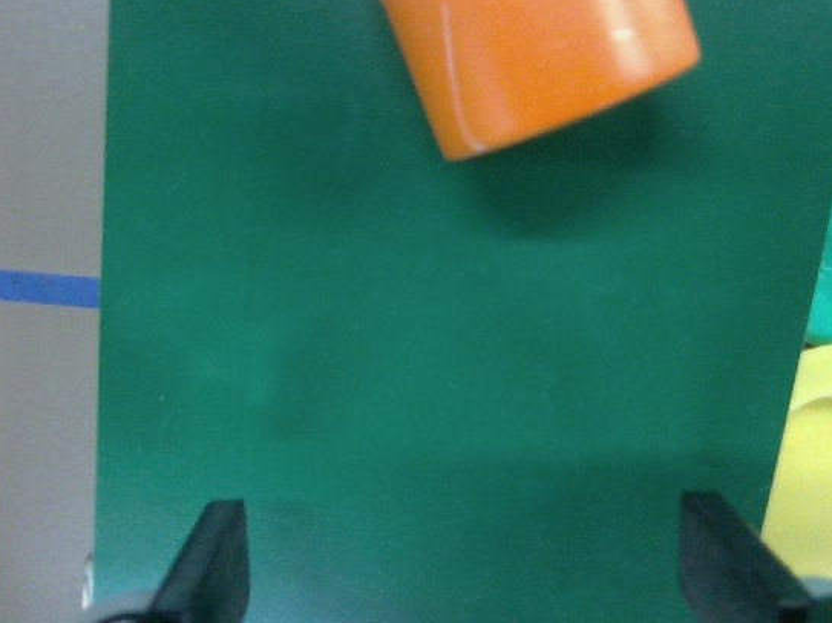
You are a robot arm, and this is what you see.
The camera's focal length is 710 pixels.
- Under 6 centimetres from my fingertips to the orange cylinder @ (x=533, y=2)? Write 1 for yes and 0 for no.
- 0
